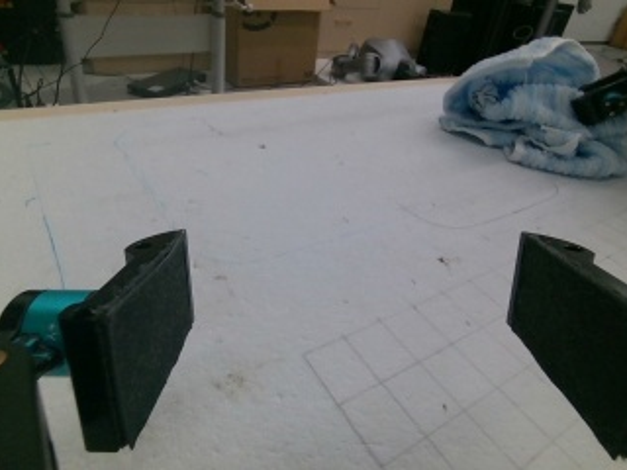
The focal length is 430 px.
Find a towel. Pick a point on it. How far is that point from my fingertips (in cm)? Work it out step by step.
Where the fingertips would meet: at (346, 263), depth: about 11.4 cm
Towel: at (530, 112), depth: about 33.8 cm
Ahead = object depth - fingertip depth = 33.8 - 11.4 = 22.4 cm
Right of the fingertips: about 16.6 cm
Down from the fingertips: about -10.5 cm
Total distance = sqrt(ahead^2 + right^2 + down^2) = sqrt(22.4^2 + 16.6^2 + (-10.5)^2) = 29.8 cm
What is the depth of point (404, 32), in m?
2.821
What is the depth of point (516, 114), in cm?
34.2
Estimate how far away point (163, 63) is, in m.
2.184
